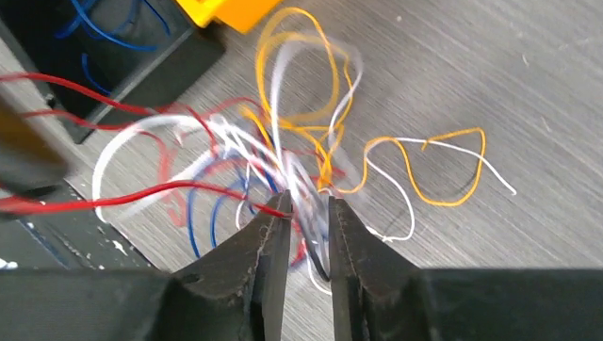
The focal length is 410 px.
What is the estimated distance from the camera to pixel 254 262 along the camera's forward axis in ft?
0.285

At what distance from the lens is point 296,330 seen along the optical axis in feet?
1.113

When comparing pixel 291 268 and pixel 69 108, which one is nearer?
pixel 69 108

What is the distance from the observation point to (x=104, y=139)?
37.4 centimetres

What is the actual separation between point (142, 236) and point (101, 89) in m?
0.133

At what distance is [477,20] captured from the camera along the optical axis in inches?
11.40

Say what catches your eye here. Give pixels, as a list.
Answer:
- red wire (150, 190)

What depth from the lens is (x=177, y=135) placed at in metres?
0.356

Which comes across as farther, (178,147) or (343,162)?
(178,147)

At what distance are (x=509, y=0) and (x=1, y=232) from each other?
49.3 centimetres

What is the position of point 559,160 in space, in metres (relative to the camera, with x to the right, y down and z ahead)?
(0.184, -0.007, 0.282)

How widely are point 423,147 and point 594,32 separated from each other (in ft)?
0.460

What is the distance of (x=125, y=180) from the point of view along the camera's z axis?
0.371 metres

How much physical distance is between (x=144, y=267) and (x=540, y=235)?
326mm

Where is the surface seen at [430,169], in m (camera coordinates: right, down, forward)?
(0.097, -0.001, 0.305)

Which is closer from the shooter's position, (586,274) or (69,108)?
(586,274)

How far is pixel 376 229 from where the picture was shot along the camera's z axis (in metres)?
0.318

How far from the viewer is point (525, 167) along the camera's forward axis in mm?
288
